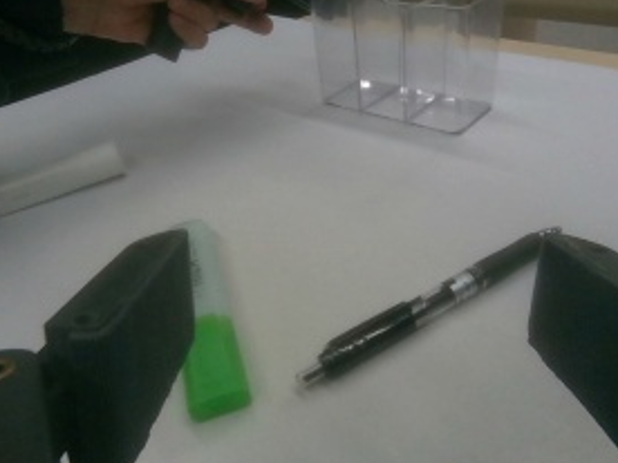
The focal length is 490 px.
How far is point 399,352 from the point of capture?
202 millimetres

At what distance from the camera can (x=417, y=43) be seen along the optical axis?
315mm

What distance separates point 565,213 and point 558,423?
0.129 m

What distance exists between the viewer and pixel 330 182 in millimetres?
311

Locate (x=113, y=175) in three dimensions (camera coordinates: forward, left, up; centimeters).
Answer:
(34.3, 13.8, 3.9)

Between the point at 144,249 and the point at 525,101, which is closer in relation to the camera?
the point at 144,249

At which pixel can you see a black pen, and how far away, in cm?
(426,305), 20.9 cm

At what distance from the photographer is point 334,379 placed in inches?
7.72

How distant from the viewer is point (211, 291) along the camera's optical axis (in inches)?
8.80

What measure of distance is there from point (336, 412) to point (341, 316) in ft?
0.159

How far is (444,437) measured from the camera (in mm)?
171

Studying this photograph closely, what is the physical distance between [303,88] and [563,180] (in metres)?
0.242

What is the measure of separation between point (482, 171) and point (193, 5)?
9.33 inches

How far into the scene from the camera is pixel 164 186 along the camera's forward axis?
1.089 ft

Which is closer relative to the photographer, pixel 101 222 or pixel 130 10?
pixel 101 222

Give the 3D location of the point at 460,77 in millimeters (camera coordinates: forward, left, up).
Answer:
(308, -97, 99)

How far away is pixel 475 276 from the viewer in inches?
8.53

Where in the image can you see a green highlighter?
(213, 327)

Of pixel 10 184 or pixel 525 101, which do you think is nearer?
pixel 10 184
